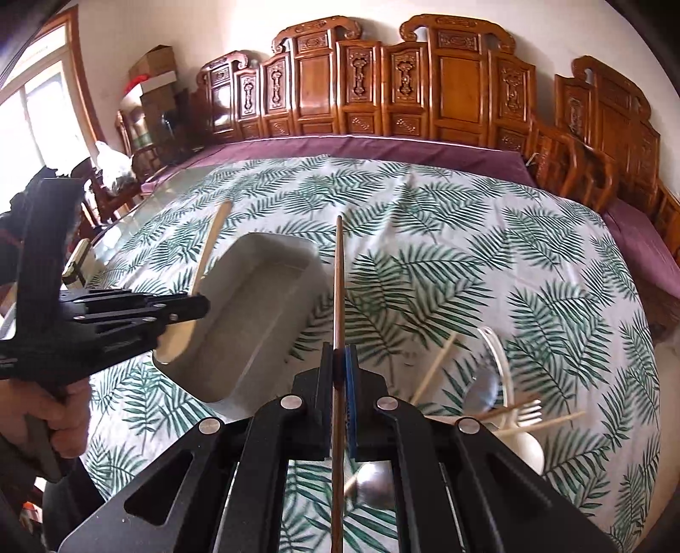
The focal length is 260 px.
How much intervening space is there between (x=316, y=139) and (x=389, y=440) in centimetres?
127.3

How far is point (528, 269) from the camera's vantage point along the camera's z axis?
292 mm

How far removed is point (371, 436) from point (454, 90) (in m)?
1.238

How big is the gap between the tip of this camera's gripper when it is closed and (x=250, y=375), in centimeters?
10.7

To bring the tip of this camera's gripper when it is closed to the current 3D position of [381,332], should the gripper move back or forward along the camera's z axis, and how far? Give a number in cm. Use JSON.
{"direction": "forward", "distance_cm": 13.6}

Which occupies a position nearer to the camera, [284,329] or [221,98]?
[284,329]

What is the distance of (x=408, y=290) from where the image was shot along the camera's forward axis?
298 millimetres

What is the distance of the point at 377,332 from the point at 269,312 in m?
0.125

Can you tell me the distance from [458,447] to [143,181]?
1910mm

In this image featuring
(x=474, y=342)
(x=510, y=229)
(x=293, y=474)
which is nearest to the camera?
(x=293, y=474)

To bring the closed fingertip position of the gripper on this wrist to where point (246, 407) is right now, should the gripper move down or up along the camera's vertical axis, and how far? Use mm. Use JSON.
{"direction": "down", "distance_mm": 68}

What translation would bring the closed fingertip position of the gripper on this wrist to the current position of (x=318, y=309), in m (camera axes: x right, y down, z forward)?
(-0.023, -0.011, 0.165)

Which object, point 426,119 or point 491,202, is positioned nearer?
point 491,202

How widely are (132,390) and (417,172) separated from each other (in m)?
0.630

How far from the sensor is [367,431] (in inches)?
2.79

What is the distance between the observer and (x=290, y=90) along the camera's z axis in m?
1.088

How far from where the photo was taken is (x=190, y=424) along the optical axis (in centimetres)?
21.2

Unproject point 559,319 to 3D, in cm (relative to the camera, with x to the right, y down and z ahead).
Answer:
(27.1, 3.9, 23.3)

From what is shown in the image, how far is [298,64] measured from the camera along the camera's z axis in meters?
0.977

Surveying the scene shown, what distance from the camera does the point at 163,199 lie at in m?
0.642

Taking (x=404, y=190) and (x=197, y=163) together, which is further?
(x=197, y=163)

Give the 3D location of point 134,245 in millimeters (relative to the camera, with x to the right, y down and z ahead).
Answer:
(-494, -101, 486)

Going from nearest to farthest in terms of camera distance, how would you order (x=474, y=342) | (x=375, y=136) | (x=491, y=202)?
1. (x=474, y=342)
2. (x=491, y=202)
3. (x=375, y=136)

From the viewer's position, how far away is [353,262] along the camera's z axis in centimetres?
34.0

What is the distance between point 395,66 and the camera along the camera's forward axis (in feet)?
2.740

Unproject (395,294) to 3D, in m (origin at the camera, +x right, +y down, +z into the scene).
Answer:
(0.065, 0.008, 0.296)

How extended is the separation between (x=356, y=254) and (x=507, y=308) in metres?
0.206
